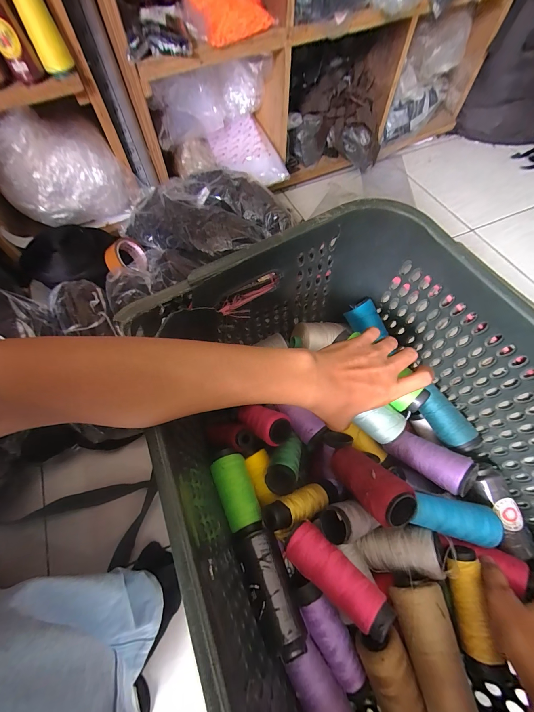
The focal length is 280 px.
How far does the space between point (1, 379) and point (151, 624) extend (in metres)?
0.422

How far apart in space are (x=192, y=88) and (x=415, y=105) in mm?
680

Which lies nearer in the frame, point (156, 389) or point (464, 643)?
point (156, 389)

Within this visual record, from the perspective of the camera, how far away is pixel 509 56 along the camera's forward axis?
0.855m

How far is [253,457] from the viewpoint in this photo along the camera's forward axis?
1.440 feet

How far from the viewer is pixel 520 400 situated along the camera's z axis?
0.336 m

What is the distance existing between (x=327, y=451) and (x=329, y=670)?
0.236 m

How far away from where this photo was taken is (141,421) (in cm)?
21.4

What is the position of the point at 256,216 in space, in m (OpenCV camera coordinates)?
(-0.030, -0.320, 0.655)

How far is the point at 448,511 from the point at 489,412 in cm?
13.8

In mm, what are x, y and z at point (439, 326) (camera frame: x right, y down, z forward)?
(224, -37, 383)

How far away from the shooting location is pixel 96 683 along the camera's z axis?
0.664 ft

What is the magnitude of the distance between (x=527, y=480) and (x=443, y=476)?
98 millimetres

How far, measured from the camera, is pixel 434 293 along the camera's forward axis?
371 mm

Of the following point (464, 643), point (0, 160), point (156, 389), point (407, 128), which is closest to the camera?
point (156, 389)

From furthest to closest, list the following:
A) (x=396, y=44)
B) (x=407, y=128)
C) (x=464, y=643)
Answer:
1. (x=407, y=128)
2. (x=396, y=44)
3. (x=464, y=643)

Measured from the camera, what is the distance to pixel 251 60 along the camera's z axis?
0.645m

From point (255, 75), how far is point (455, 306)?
0.745 metres

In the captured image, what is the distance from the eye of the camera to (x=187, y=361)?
21.7 centimetres

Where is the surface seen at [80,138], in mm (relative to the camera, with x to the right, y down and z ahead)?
(-427, -489, 622)

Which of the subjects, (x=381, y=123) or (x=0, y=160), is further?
(x=381, y=123)

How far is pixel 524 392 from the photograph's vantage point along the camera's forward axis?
1.075 feet

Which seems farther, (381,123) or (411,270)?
(381,123)
